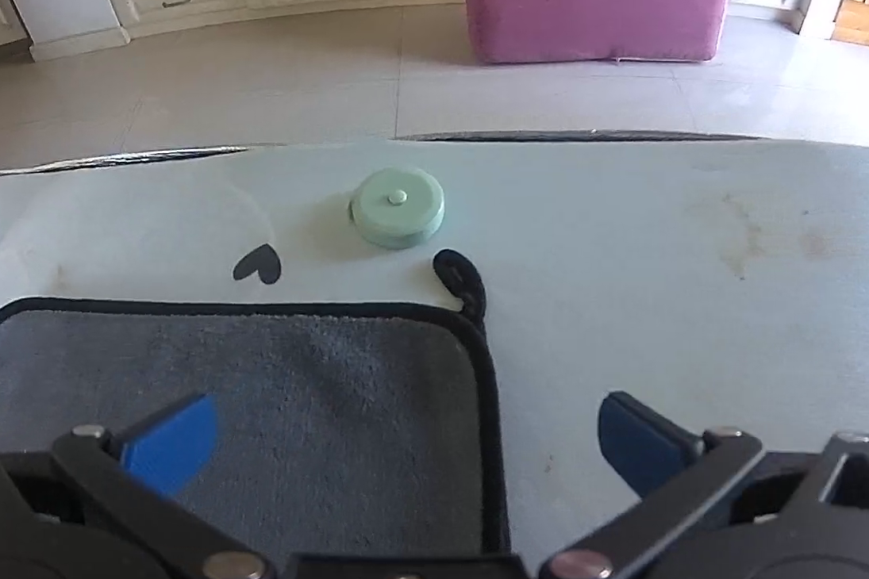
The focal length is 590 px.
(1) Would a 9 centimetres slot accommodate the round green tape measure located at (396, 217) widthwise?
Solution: Yes.
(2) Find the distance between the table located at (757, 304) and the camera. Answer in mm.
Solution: 274 millimetres.
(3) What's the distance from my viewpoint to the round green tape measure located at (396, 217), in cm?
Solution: 31.2 centimetres.
